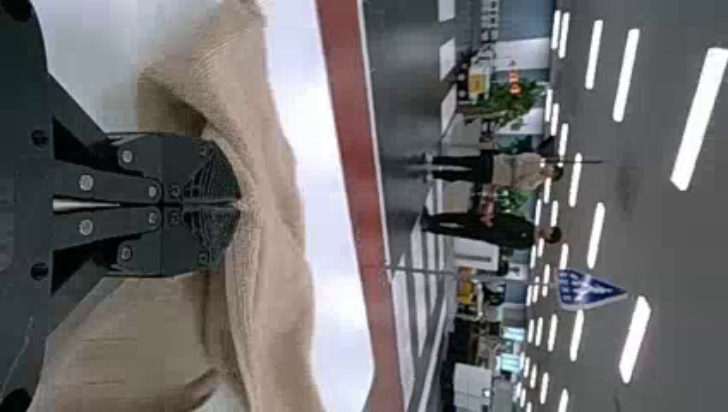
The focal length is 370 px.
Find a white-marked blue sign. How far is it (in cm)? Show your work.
Location: (588, 292)
Opposite edges: (560, 290), (622, 290)
Apparent span = 622 - 560 = 62 px
Actual span ≈ 47.0 cm
Distance from the camera = focal length · actual span / apparent span = 370 · 47.0 / 62 = 280.5 cm
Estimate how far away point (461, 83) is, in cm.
858.4
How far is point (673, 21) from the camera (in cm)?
395.3
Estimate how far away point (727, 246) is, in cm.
285.0
